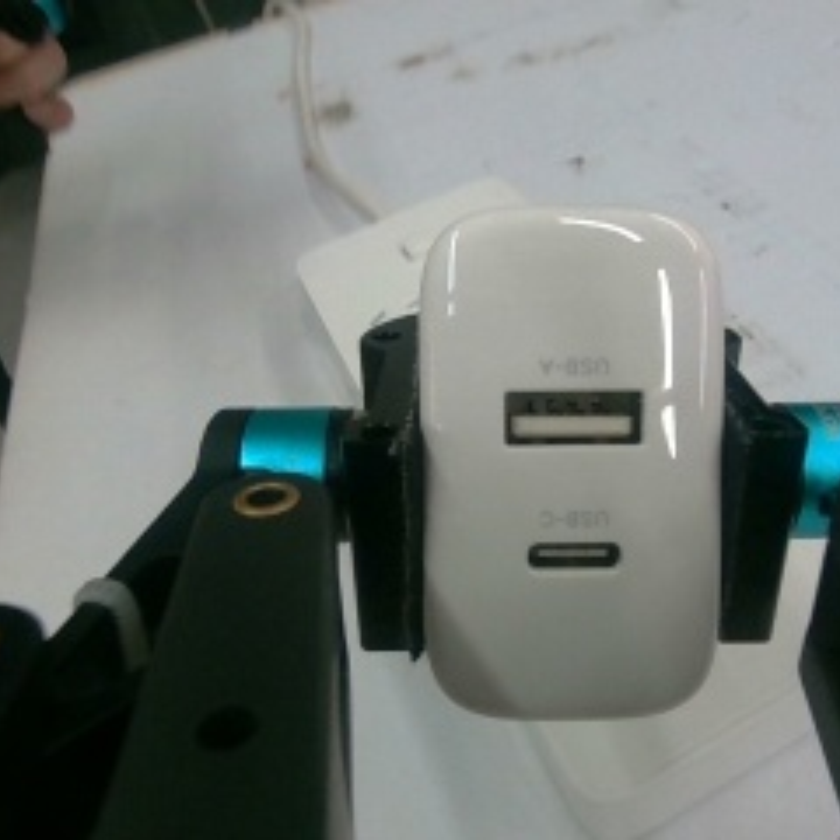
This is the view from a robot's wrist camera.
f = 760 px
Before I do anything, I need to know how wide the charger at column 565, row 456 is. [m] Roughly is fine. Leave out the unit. 0.03
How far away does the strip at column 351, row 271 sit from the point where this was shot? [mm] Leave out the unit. 268
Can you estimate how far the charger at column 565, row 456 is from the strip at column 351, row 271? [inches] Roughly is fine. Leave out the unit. 8
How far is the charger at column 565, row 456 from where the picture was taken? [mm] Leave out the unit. 89
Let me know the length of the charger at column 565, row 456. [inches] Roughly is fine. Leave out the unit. 2
